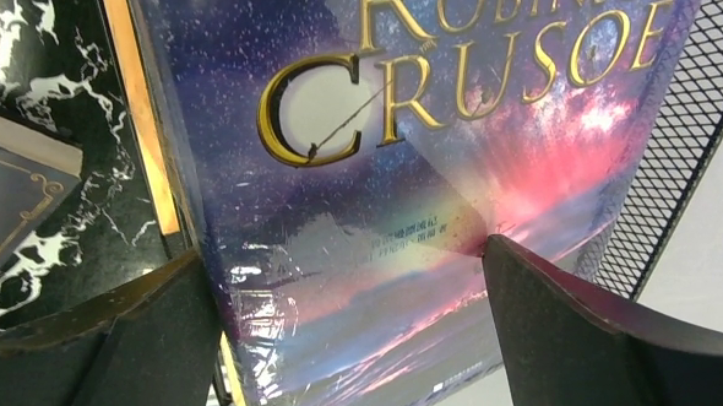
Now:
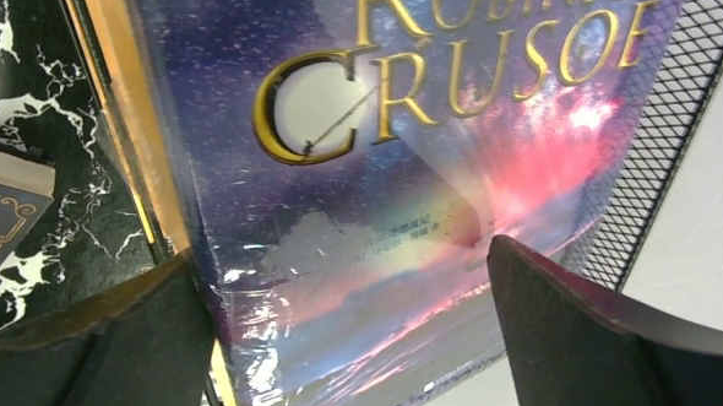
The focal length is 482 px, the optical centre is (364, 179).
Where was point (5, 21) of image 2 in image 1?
[48, 2]
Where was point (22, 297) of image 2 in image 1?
[38, 277]
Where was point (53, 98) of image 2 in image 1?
[86, 81]
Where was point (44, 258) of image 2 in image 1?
[63, 239]
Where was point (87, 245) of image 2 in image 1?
[105, 230]
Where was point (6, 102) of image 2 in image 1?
[42, 81]
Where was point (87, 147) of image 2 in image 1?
[114, 132]
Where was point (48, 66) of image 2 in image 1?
[84, 49]
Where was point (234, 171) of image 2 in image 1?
moved
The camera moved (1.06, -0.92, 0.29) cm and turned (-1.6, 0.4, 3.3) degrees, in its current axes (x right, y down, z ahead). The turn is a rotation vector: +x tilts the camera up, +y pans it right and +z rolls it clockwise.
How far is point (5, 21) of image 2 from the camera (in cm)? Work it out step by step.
Same point in image 1: (48, 2)
Lens distortion: small
Corrected for the turn = (48, 2) rotated by (1.6, -0.4, -3.3) degrees = (30, 5)
Disparity in x = 30 - 5 = 25 px
Pixels from centre = 30 - 364 = -334 px
Depth = (focal length · move right - pixels from centre · move ahead) / disparity = (482 · 1.06 - (-334) · 0.29) / 25 = (510.92 - (-96.86)) / 25 = 607.78 / 25 = 24.3 cm
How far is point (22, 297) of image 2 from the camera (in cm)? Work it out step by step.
Same point in image 1: (38, 277)
Lens distortion: small
Corrected for the turn = (38, 277) rotated by (1.6, -0.4, -3.3) degrees = (41, 282)
Disparity in x = 41 - 22 = 19 px
Pixels from centre = 41 - 364 = -323 px
Depth = (focal length · move right - pixels from centre · move ahead) / disparity = (482 · 1.06 - (-323) · 0.29) / 19 = (510.92 - (-93.67)) / 19 = 604.59 / 19 = 31.8 cm
